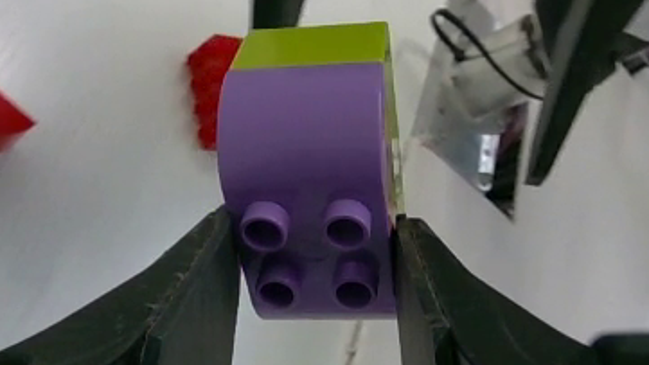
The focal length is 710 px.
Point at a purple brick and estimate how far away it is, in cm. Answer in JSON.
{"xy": [302, 148], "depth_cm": 13.2}
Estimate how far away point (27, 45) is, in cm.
37.1
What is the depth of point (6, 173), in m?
0.342
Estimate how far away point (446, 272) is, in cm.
10.9
